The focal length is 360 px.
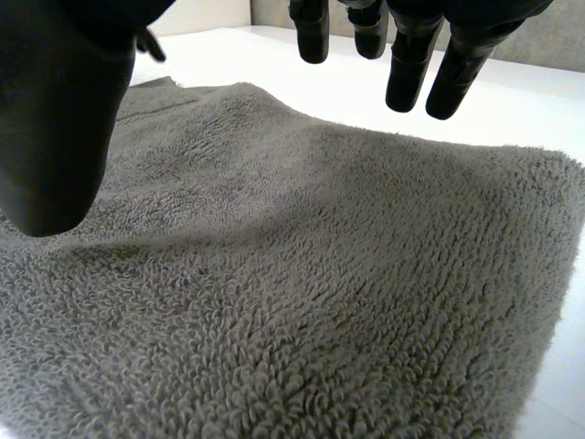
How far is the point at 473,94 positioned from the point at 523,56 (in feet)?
0.743

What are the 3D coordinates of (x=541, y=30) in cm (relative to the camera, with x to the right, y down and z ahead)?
(35.4, -26.1, 50.1)

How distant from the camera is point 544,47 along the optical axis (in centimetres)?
50.7

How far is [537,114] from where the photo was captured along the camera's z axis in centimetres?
34.0

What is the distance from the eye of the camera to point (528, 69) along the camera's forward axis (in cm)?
50.1

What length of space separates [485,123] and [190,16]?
68.4 centimetres

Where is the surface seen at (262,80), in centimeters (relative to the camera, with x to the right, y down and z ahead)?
(-3.2, -16.2, 43.1)

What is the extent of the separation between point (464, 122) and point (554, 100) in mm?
143

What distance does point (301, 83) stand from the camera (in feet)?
1.373

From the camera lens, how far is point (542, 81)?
1.457 feet

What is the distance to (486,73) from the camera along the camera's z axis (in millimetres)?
477

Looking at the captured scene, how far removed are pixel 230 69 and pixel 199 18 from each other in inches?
15.79

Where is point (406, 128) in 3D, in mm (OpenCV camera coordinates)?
(100, -75, 307)

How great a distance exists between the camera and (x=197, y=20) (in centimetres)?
77.9

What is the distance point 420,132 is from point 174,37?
24.10 inches

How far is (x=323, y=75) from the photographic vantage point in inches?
17.75

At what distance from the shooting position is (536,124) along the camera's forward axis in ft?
1.051
